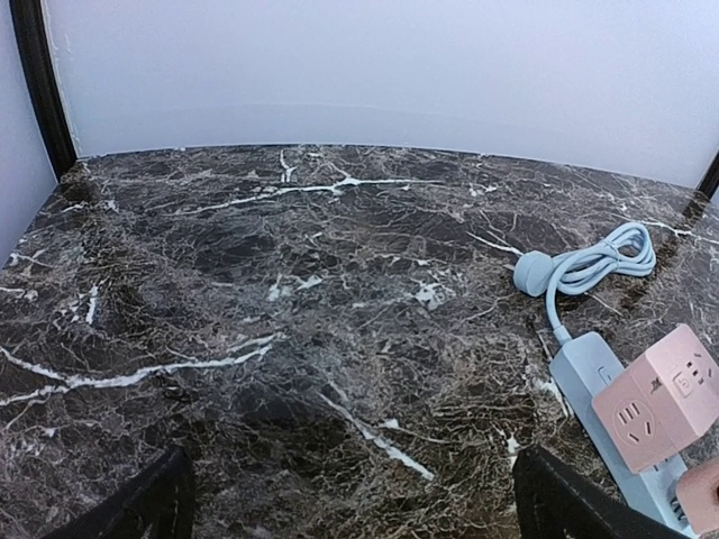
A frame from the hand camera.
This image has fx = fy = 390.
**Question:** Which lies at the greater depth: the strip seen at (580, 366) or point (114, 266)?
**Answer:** Point (114, 266).

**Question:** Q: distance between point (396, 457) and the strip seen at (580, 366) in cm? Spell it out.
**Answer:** Thirteen centimetres.

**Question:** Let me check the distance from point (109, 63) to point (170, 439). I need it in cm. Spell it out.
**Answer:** Forty-three centimetres.

